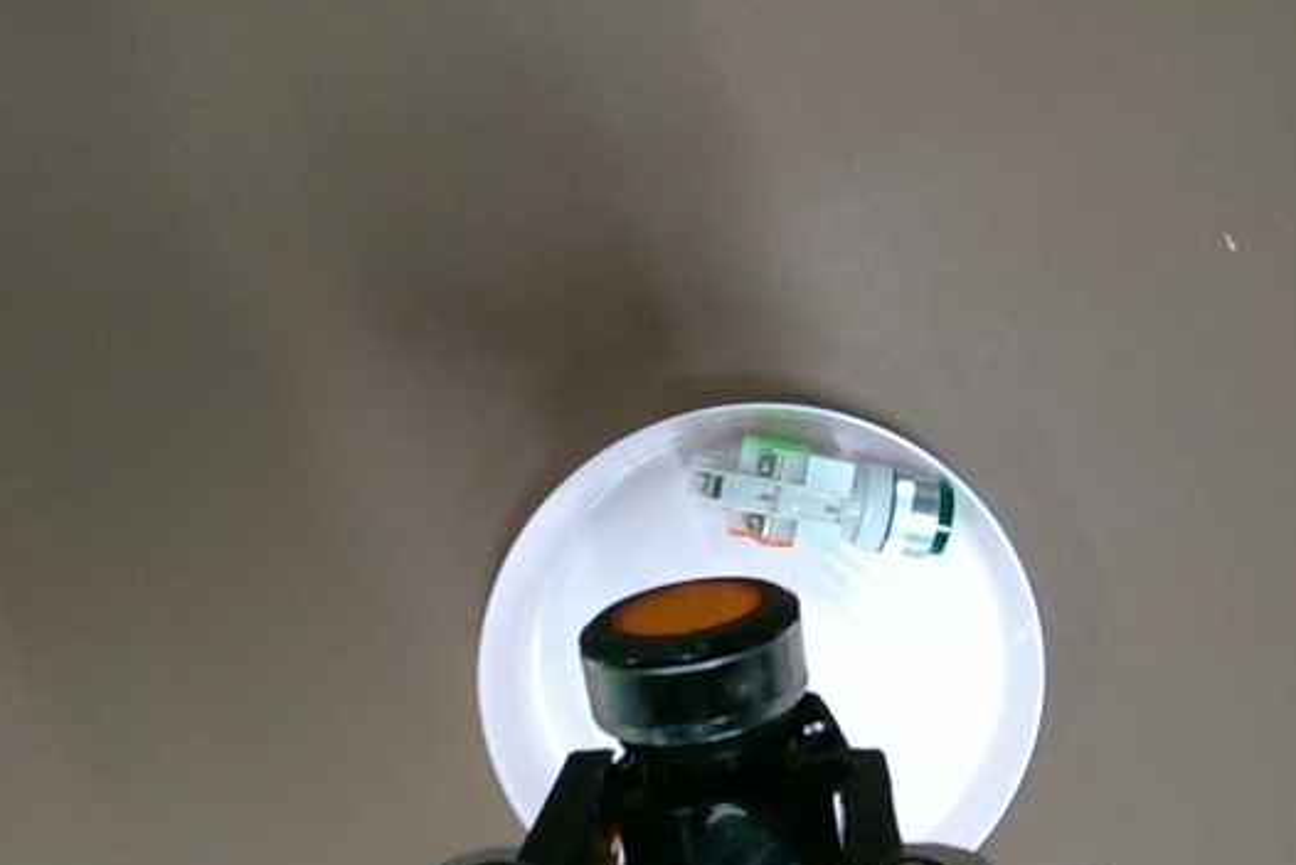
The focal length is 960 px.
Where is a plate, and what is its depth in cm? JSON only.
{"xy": [967, 683], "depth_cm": 32.2}
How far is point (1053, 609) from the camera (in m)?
0.328
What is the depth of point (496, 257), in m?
0.307
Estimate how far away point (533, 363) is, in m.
0.311
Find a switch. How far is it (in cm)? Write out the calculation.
Position in the image: (696, 659)
Edges: (620, 824), (834, 793)
Size in pixels = √((834 - 620)² + (824 - 793)²) = 216 px
Physical size ≈ 3.3 cm
Depth = focal length · physical size / size in pixels = 960 · 3.3 / 216 = 14.7 cm
